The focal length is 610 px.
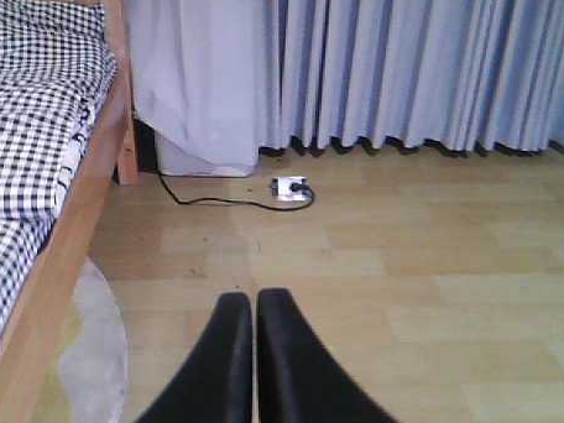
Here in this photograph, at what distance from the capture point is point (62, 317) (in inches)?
43.08

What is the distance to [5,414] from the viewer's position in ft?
2.70

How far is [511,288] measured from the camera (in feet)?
5.41

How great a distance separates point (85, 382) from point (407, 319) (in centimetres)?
75.7

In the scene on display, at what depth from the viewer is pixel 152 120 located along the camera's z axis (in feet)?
6.18

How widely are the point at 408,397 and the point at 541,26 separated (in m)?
1.40

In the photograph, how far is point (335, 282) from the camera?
1.63 meters

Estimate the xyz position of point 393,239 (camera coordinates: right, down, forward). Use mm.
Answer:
(326, 80, 1819)

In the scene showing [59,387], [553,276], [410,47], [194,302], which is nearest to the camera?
[59,387]

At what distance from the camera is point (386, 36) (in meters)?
2.06

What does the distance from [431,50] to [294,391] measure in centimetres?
214.5

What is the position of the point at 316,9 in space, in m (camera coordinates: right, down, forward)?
(0.111, -0.658, 1.970)

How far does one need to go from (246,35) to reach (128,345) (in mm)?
1002

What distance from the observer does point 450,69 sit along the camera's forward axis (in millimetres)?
2161

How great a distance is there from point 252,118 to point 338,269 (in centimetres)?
59.5

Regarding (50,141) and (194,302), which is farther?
(194,302)

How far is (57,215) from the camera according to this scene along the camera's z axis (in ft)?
3.26

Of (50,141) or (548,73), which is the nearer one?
(50,141)

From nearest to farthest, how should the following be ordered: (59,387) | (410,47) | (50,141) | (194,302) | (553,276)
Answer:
(50,141)
(59,387)
(194,302)
(553,276)
(410,47)

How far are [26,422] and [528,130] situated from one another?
76.65 inches

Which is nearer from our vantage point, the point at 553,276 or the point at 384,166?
the point at 553,276

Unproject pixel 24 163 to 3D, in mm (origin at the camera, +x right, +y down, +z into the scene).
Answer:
(-419, -77, 976)

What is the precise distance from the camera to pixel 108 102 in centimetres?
156.3
